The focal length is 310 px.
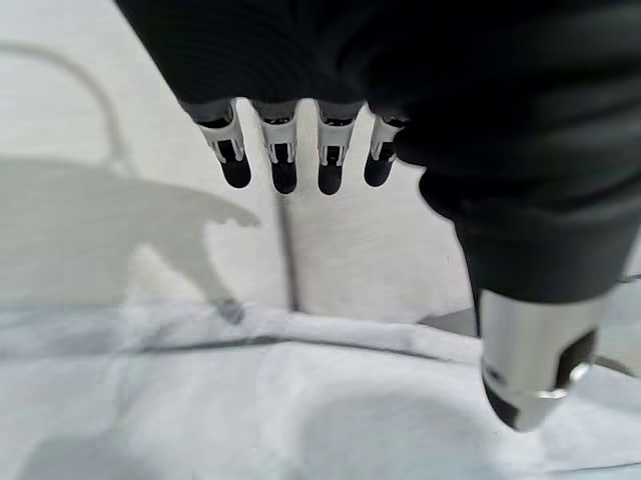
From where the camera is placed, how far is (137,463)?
4.87 inches

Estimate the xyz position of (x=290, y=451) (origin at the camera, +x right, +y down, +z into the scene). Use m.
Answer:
(-0.018, 0.096, 0.155)

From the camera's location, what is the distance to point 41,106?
6.02 inches

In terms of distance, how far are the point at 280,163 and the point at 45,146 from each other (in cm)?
11.4

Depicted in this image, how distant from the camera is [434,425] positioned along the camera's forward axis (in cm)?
18.3

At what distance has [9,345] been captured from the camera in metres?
0.113

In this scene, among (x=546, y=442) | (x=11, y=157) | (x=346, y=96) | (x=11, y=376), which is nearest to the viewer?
(x=346, y=96)

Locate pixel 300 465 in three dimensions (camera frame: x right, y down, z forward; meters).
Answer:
(-0.013, 0.103, 0.154)

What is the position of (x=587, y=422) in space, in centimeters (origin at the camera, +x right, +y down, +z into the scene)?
(15.9, 10.1, 18.9)

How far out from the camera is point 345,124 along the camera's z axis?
0.426ft

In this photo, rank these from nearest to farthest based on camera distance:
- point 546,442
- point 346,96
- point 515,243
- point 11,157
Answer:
point 515,243
point 346,96
point 11,157
point 546,442

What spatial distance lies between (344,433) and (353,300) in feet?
0.297

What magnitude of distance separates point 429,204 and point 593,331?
0.145 ft

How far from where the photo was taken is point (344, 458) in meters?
0.163

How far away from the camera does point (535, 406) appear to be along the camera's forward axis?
0.082 m

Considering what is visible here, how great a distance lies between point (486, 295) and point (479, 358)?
0.165 metres

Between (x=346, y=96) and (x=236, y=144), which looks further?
(x=236, y=144)

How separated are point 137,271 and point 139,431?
0.083m

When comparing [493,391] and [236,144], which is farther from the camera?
[236,144]

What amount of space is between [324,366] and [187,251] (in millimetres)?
111

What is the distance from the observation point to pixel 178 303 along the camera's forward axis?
17.9 centimetres

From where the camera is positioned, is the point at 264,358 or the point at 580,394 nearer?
the point at 264,358

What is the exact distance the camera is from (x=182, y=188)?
0.669ft
